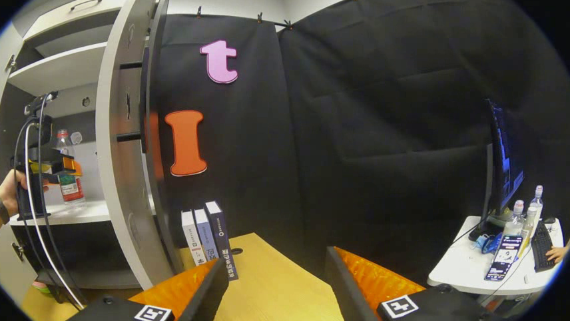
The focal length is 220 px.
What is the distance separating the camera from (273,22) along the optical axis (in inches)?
41.58

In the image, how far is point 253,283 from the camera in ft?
1.910

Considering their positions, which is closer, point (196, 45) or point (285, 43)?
point (196, 45)

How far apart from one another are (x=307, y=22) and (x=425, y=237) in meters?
1.374

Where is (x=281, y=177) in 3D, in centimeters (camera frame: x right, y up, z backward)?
(-1.8, -9.4, -104.8)

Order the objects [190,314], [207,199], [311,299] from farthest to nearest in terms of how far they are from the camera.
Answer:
[207,199]
[311,299]
[190,314]

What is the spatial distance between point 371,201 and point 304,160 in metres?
0.406

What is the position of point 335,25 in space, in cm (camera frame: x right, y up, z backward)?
(27.7, 78.6, -86.5)

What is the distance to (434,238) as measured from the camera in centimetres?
66.6

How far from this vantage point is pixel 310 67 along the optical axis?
1.031 m

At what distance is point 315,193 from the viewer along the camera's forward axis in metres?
1.052

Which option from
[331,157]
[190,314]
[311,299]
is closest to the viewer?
[190,314]

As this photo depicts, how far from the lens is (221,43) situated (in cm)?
89.2

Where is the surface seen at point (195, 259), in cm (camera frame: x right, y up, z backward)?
(-24.2, -30.8, -48.8)

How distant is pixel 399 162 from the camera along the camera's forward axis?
2.529 ft

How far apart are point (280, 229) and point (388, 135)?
0.728m

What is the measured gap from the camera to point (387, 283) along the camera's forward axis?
87 mm

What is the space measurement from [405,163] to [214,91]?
2.907 ft

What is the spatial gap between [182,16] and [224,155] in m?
0.892

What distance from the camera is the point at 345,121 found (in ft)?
3.052

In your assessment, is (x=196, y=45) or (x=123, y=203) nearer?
(x=123, y=203)

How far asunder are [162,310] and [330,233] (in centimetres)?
105.6
